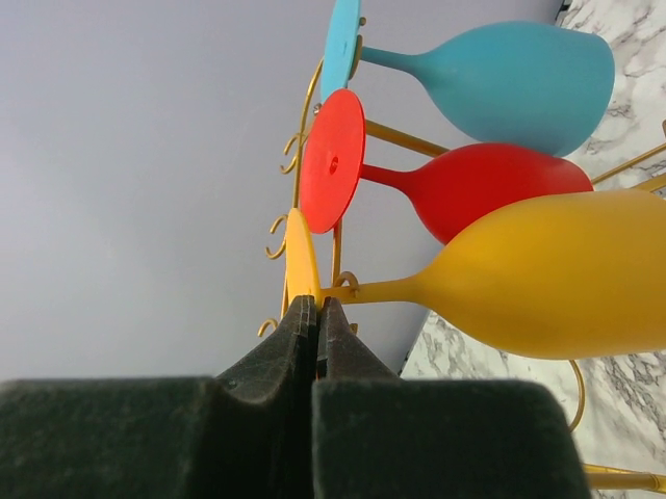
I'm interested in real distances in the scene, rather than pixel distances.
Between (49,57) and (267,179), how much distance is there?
0.944 ft

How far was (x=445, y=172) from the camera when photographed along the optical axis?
238mm

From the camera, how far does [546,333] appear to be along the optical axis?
164mm

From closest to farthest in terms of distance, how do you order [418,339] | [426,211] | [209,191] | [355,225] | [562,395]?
[426,211] < [562,395] < [209,191] < [355,225] < [418,339]

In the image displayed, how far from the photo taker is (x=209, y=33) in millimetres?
494

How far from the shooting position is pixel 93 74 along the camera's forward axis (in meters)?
0.481

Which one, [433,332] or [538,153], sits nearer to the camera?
[538,153]

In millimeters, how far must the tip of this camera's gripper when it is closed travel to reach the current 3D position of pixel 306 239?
27

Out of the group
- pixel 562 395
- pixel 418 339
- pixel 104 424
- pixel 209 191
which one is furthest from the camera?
pixel 418 339

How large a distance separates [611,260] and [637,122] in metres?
0.355

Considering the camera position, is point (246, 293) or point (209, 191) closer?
point (209, 191)

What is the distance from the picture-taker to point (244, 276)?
64.2 cm

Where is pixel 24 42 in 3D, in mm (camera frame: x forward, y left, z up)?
(451, 348, 235)

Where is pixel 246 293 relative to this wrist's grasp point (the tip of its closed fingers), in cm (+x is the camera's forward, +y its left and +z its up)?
(50.7, 13.9, -4.7)

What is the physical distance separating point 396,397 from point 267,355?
6.2 centimetres

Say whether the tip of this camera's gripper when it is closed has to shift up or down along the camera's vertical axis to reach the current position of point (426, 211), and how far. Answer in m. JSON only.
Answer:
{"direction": "up", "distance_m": 0.044}

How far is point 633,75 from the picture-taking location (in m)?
0.428

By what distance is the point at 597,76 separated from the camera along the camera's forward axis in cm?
24.0

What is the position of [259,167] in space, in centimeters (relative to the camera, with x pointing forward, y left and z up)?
(57.6, 10.8, 11.9)

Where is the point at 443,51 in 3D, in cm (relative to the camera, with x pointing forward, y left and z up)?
(25.0, -6.6, 12.4)

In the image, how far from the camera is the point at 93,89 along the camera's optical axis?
1.598 feet

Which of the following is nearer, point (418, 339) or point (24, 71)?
point (24, 71)

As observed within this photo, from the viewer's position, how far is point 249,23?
498mm

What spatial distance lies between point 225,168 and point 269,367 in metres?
0.522

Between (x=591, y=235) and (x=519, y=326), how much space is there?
4.6 cm

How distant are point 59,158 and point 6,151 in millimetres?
55

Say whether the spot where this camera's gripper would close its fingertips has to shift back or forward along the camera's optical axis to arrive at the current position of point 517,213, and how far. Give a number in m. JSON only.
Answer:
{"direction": "forward", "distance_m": 0.026}
